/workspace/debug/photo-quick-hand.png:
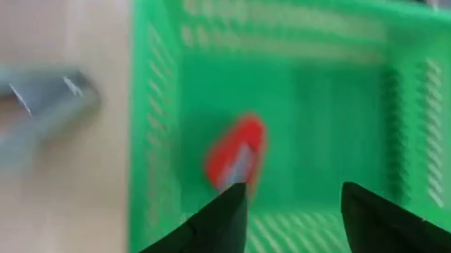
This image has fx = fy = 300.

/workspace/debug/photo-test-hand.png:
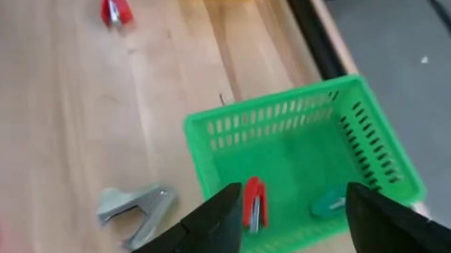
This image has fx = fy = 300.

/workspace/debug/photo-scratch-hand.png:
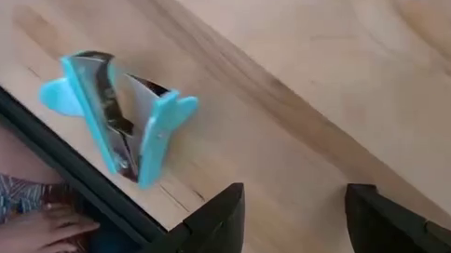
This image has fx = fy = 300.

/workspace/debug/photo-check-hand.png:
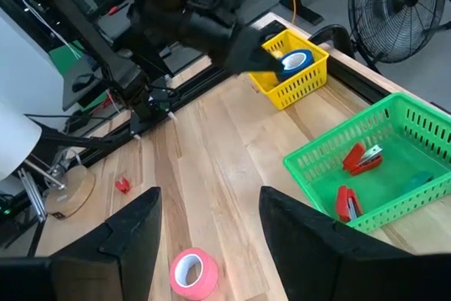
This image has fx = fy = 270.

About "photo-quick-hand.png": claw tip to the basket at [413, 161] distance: 9.0 centimetres
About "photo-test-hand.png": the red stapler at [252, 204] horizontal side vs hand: left
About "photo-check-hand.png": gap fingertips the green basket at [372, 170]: 29.7 centimetres
